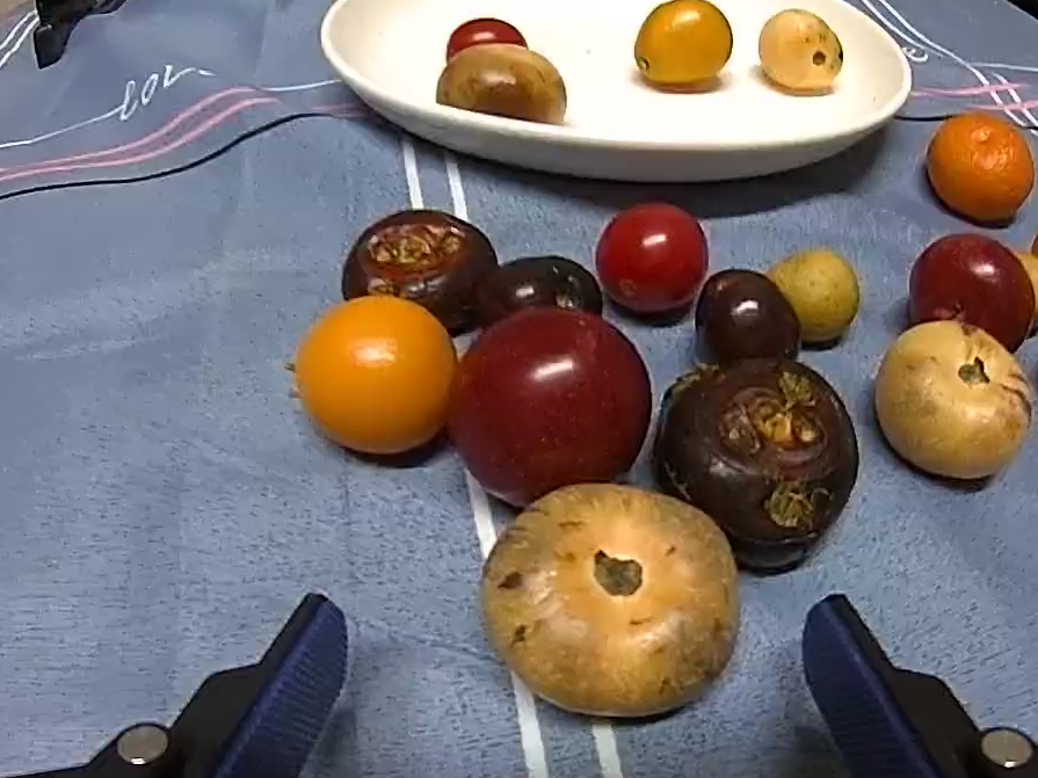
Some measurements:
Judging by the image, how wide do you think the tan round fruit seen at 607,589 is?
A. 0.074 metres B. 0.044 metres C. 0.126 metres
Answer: B
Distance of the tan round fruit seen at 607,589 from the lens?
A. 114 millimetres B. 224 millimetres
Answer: A
